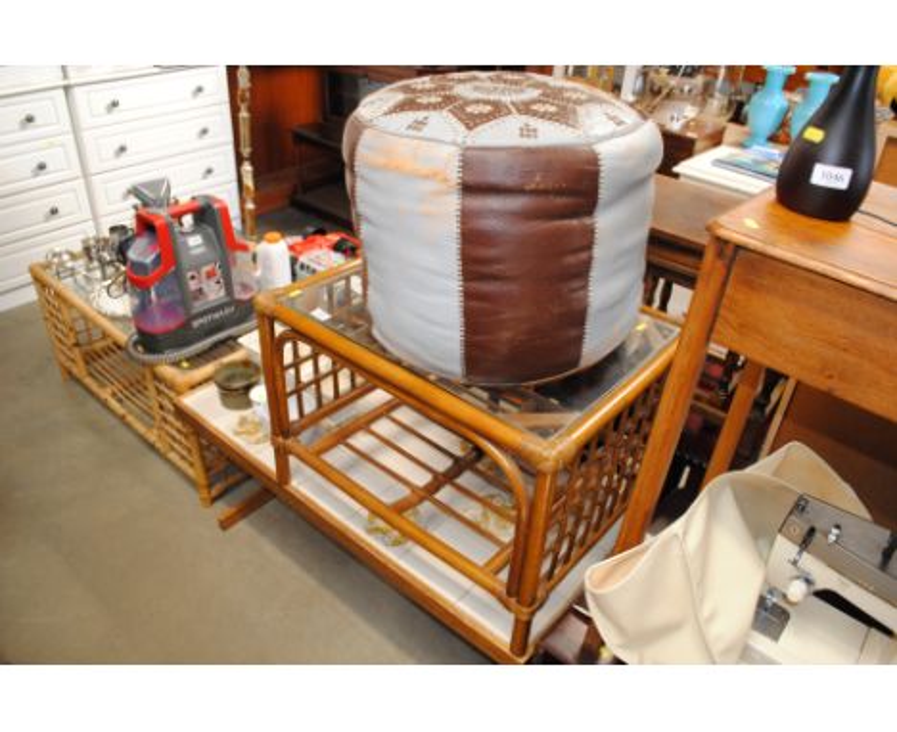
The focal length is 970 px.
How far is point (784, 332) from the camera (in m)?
1.25
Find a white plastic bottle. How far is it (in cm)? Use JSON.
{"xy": [273, 261], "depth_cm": 227.2}
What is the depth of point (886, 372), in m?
1.20
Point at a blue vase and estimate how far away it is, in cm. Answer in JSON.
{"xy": [767, 106], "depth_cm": 258.0}
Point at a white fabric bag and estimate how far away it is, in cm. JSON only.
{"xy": [706, 564], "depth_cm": 139.4}
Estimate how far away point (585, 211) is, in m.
1.40
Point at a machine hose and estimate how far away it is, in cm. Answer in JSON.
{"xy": [184, 349], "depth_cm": 219.2}
